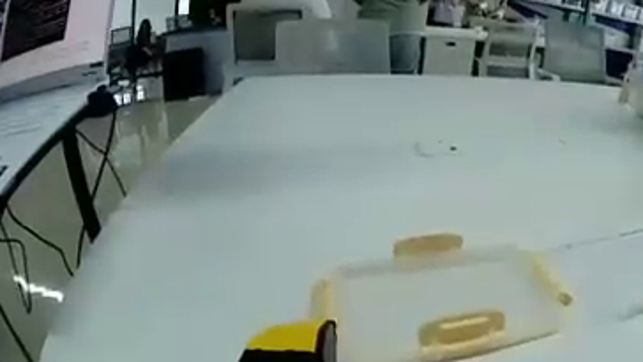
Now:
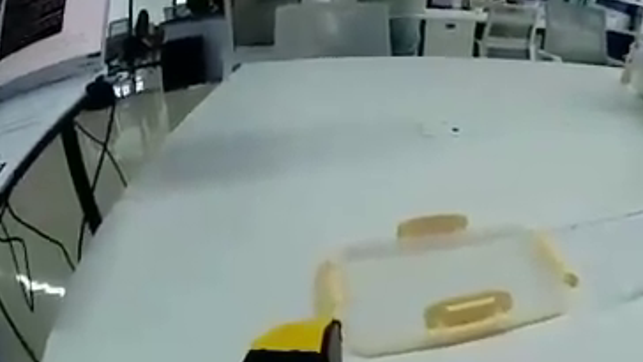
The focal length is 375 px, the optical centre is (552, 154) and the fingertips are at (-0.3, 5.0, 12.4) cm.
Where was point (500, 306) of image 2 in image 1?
[494, 325]
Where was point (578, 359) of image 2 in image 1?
out of view
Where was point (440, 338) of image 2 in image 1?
[434, 355]
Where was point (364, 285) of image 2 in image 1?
[360, 302]
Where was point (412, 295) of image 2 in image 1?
[406, 313]
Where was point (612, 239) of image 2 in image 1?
[607, 258]
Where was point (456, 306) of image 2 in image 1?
[450, 324]
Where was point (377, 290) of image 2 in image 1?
[372, 307]
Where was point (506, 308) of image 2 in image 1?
[499, 326]
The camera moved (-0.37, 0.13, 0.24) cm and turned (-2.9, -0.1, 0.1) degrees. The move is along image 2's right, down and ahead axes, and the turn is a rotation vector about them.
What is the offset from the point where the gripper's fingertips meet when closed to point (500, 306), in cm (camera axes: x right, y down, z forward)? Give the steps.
In image 1: (494, 325)
Lens distortion: too large to triangulate
Estimated depth: about 23.4 cm
Right of the camera: about -3.4 cm
Down from the camera: about 10.1 cm
From the fingertips = (right, down, depth) - fingertips = (-3.4, 10.1, 23.4) - (-0.3, 5.0, 12.4) = (-3.1, 5.1, 11.0) cm
Would the fingertips close on that exact spot? no
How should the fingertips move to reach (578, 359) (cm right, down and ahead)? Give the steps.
In image 1: out of view, so can't triangulate
Estimated depth: about 22.7 cm
Right of the camera: about 1.8 cm
Down from the camera: about 13.9 cm
From the fingertips = (right, down, depth) - fingertips = (1.8, 13.9, 22.7) - (-0.3, 5.0, 12.4) = (2.1, 8.9, 10.3) cm
Would the fingertips close on that exact spot? no
